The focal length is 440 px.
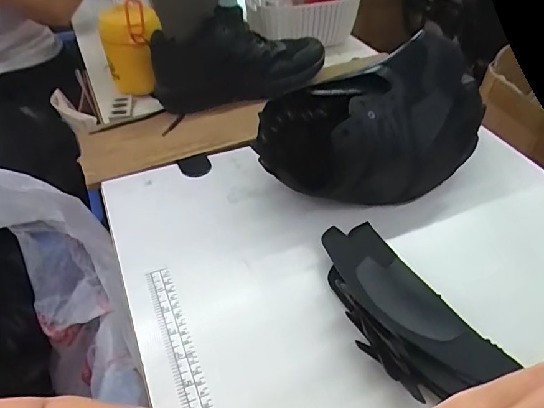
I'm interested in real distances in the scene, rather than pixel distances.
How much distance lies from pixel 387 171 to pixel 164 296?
262mm

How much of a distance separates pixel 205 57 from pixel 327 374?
17.86 inches

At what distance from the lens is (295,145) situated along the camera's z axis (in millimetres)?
450

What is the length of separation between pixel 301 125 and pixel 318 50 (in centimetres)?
27.3

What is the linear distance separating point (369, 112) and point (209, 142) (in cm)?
22.7

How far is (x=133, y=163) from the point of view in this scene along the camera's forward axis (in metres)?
0.58

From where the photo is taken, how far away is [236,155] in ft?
1.88

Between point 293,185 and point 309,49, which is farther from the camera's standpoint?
point 309,49

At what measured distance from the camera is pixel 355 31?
54.36 inches

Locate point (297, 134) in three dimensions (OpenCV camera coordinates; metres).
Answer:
(0.027, -0.072, 0.451)

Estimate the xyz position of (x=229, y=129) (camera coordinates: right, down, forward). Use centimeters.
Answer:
(-5.7, -10.1, 59.4)

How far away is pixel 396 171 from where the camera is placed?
468 mm

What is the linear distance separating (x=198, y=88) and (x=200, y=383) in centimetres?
45.1

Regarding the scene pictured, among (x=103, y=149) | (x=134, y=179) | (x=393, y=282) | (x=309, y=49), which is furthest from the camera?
(x=309, y=49)

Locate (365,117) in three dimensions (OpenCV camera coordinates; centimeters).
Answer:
(9.6, -8.9, 44.9)

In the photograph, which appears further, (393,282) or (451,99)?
(451,99)

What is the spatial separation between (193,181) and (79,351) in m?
0.35

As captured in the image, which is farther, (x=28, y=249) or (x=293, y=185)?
(x=28, y=249)

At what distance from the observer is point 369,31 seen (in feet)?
4.66

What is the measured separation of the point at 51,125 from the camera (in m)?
0.89

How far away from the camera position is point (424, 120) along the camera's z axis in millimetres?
479

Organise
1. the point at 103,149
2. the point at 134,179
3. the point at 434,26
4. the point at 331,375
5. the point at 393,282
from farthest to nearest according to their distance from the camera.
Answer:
the point at 434,26, the point at 103,149, the point at 134,179, the point at 393,282, the point at 331,375

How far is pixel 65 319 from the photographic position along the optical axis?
61.4 centimetres
